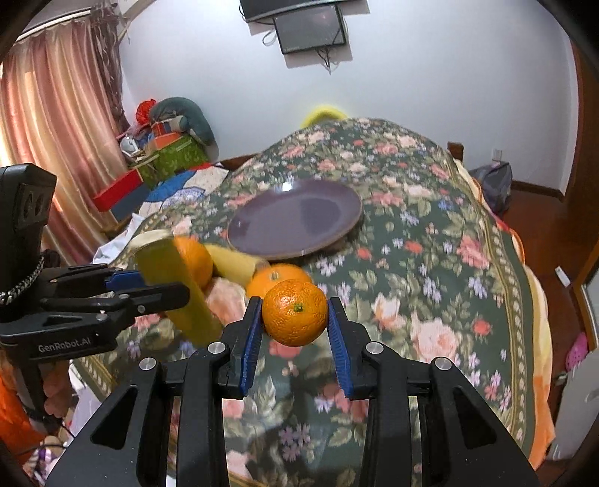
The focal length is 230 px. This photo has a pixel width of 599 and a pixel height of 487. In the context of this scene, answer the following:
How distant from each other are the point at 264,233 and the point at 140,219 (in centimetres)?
66.9

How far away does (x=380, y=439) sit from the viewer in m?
0.040

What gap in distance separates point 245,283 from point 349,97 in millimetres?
1429

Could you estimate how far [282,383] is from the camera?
0.160 meters

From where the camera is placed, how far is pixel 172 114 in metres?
1.353

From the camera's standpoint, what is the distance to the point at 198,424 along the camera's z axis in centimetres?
4.4

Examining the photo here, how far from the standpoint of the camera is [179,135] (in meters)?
1.451

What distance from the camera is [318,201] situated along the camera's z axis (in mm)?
350

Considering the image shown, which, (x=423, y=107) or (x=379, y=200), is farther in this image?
(x=423, y=107)

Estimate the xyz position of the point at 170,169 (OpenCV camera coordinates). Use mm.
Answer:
(-859, -561, 1404)

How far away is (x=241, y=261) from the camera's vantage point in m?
0.244

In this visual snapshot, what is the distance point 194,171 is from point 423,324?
3.988ft

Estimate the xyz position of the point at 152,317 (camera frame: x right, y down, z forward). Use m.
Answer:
(-0.169, 0.083, 0.235)

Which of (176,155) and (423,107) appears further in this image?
(176,155)

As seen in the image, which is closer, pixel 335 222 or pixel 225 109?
pixel 335 222

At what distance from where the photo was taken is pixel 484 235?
241mm

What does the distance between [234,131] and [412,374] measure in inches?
71.58

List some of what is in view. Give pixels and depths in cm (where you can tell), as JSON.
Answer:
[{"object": "pink curtain", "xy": [56, 131]}, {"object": "cushion", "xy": [194, 118], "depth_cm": 141.6}, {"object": "floral cloth", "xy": [430, 281], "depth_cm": 21.5}]
